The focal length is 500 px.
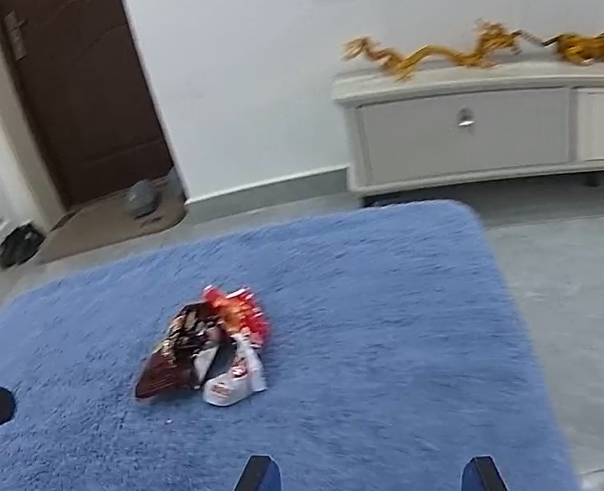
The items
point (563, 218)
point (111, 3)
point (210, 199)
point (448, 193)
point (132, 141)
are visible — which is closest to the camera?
point (563, 218)

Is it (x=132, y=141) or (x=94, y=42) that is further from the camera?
(x=132, y=141)

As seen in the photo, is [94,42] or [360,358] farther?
[94,42]

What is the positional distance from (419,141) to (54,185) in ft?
6.508

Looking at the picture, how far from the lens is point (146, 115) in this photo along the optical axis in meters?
2.208

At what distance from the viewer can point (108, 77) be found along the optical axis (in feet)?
6.966

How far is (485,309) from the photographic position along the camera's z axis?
332 mm

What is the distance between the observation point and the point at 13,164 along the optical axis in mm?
2128

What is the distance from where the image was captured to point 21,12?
1959 millimetres

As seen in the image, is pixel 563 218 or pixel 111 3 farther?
pixel 111 3

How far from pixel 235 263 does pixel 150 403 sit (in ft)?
0.569

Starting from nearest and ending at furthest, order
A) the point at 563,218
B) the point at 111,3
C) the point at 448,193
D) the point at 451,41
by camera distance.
the point at 563,218 → the point at 451,41 → the point at 448,193 → the point at 111,3

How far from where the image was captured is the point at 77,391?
1.245 feet

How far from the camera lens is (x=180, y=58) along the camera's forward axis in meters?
1.504

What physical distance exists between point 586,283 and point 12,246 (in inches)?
93.01

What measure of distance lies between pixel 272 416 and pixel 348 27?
1362 millimetres

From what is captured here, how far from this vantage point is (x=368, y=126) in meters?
1.275

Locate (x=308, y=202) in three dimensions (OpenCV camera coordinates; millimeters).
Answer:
(20, -146, 1689)

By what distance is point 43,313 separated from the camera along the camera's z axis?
52.3 centimetres

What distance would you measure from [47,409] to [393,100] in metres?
1.096

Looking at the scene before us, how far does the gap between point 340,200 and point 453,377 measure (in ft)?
4.507

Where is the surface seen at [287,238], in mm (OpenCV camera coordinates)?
(-14, -7, 490)

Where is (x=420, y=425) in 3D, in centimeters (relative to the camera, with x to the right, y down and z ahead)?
(6.7, 10.1, 26.2)
